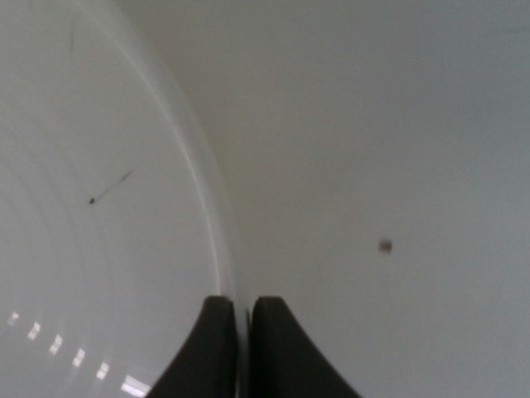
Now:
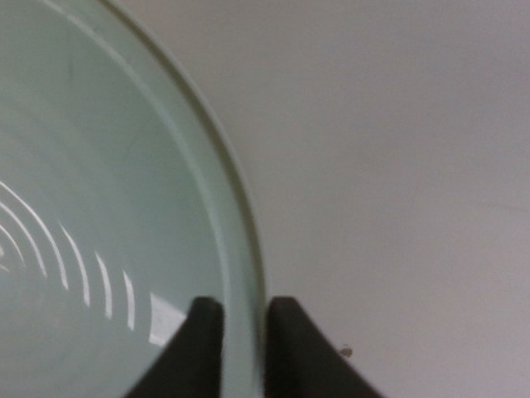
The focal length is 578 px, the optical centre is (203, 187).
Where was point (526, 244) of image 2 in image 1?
out of view
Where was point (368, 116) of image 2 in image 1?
out of view
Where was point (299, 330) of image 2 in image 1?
on the gripper
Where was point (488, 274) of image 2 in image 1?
[509, 109]
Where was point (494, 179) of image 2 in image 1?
[487, 2]
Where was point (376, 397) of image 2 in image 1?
on the gripper
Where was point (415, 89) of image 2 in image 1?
out of view
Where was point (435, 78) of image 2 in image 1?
out of view
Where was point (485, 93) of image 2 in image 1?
out of view
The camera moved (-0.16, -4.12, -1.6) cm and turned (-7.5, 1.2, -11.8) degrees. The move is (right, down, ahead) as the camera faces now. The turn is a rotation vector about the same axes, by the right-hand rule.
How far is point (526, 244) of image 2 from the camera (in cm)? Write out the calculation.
Match in image 1: out of view, so can't triangulate
Depth ≈ 14.0 cm
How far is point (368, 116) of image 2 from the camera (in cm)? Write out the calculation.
Match in image 1: out of view, so can't triangulate
Depth ≈ 14.3 cm
